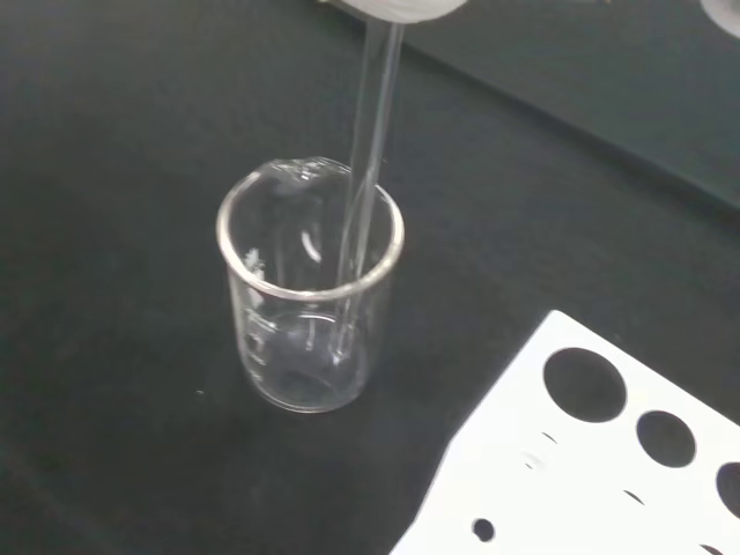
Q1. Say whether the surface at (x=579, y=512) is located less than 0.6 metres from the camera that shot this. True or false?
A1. true

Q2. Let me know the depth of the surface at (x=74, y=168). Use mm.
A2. 400 millimetres

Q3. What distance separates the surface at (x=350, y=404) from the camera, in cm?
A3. 32.8 centimetres

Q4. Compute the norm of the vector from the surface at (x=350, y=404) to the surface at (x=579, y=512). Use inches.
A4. 4.3 inches

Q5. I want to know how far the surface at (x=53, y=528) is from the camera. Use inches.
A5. 11.1 inches

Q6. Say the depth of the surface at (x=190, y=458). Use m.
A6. 0.305 metres

